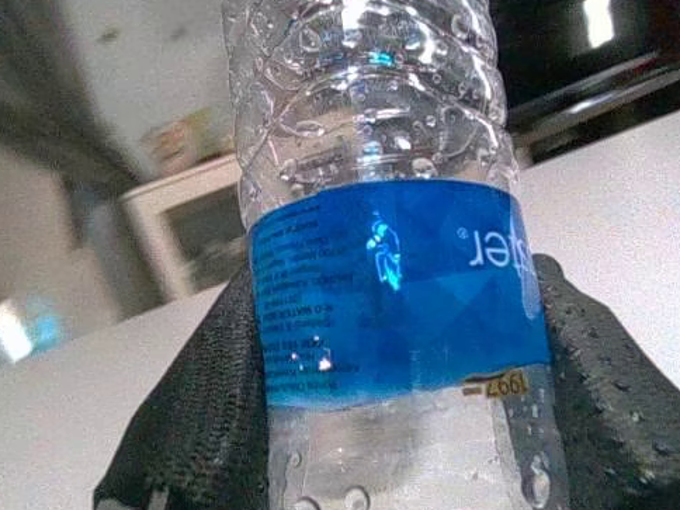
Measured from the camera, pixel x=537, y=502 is 7.1 centimetres away.
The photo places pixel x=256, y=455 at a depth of 6.9 centimetres.
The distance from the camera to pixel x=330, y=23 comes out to 8.5 centimetres.
